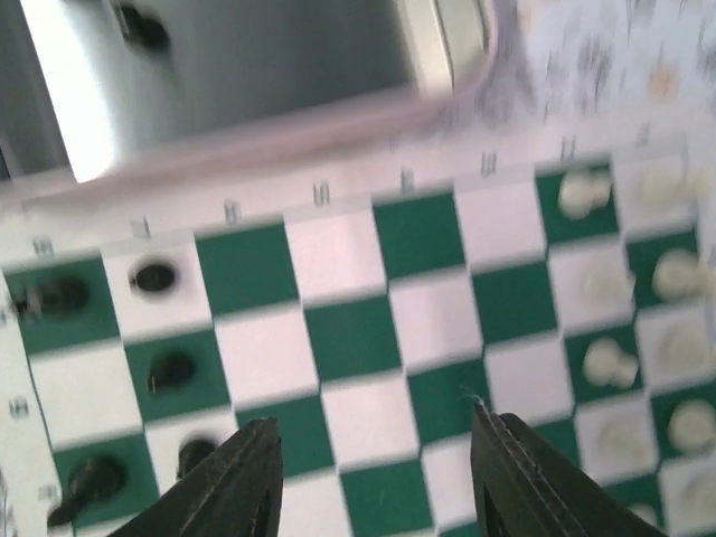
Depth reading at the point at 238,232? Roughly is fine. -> 0.20 m
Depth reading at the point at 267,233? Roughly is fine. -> 0.20 m
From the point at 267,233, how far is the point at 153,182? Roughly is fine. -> 0.05 m
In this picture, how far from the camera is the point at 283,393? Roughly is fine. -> 0.20 m
